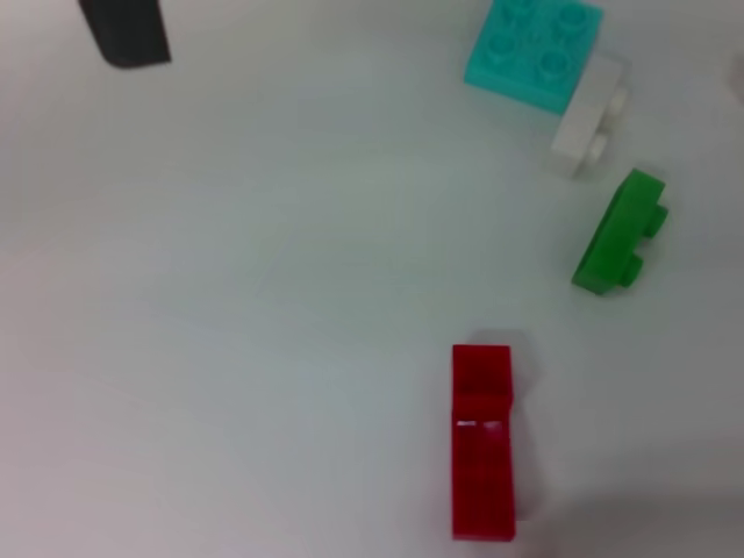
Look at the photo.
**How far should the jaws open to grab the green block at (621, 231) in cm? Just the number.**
1.2

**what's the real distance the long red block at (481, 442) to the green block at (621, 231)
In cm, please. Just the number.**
6.7

